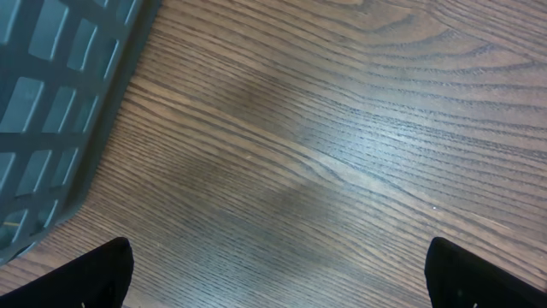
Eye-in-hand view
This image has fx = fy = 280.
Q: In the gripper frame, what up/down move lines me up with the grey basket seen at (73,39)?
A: 6.3 cm up.
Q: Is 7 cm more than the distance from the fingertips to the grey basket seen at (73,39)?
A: No.
